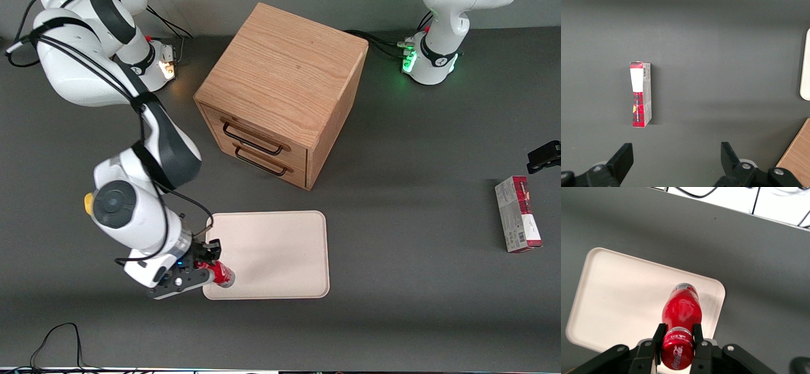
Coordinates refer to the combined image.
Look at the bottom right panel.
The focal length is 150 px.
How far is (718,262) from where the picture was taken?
388mm

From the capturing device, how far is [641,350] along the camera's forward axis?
10.0cm

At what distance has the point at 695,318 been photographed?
0.507 ft

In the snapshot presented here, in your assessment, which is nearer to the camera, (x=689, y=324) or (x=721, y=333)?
(x=689, y=324)

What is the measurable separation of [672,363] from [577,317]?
1.337 feet

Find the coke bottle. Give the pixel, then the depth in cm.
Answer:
(680,315), 14.9 cm

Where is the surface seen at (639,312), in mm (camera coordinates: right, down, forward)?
(-127, 83, 395)

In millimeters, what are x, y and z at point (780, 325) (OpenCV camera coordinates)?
(236, 114, 377)

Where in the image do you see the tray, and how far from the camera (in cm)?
(619, 299), 39.9 cm

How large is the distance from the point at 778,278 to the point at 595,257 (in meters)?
0.488

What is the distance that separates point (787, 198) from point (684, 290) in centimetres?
39.2

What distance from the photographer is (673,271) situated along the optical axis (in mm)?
393

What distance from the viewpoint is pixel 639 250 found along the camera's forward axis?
0.400 metres

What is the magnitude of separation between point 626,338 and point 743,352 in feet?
1.227

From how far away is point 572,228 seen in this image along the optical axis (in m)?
0.411

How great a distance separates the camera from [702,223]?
39.3 cm

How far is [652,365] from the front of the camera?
0.290 feet

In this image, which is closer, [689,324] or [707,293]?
[689,324]
